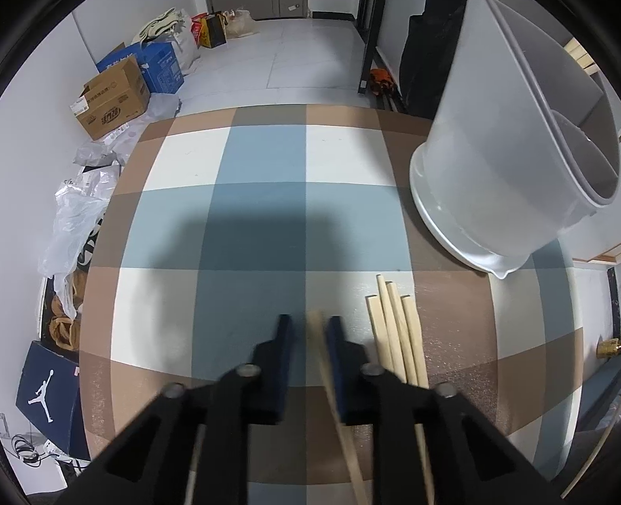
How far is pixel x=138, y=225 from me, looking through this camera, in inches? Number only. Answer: 5.7
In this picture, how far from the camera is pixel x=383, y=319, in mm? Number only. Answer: 127
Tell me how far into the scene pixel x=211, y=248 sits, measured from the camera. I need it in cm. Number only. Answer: 14.0
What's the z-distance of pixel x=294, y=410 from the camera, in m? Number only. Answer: 0.108
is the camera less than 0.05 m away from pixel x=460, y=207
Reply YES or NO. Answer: NO
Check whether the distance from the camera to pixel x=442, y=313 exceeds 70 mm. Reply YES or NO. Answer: YES
